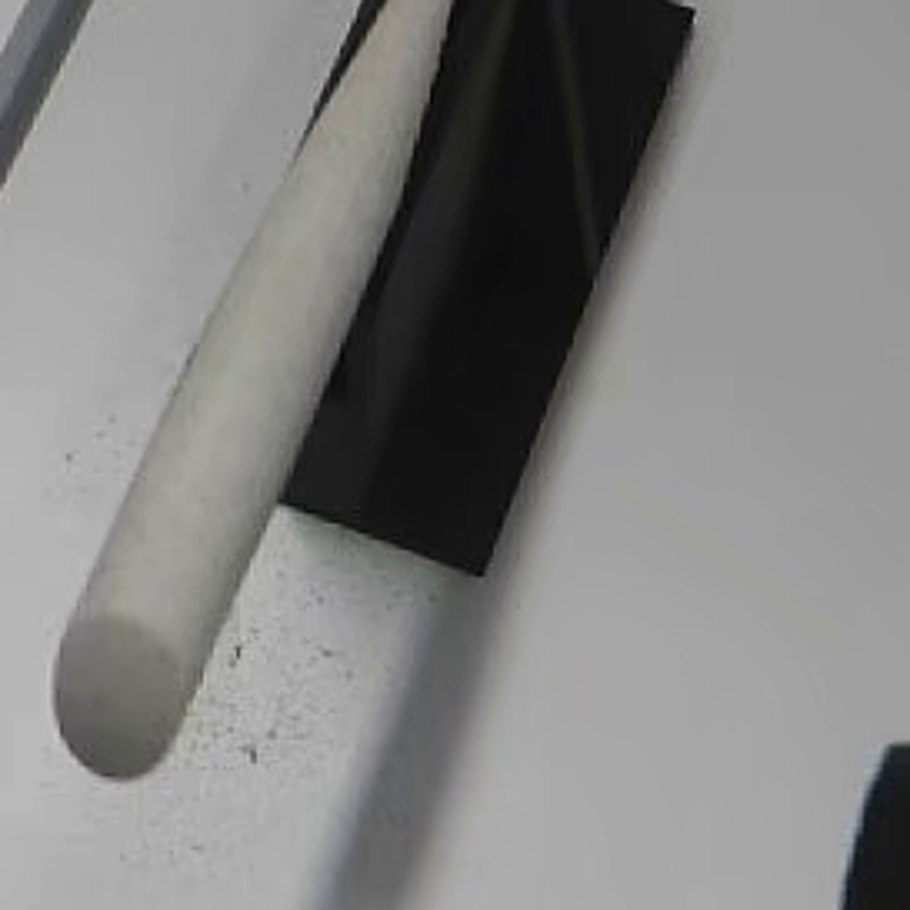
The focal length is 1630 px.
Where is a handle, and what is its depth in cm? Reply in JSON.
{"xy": [188, 528], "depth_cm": 21.1}
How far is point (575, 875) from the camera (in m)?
0.35
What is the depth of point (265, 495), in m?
0.22
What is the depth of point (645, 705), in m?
0.36
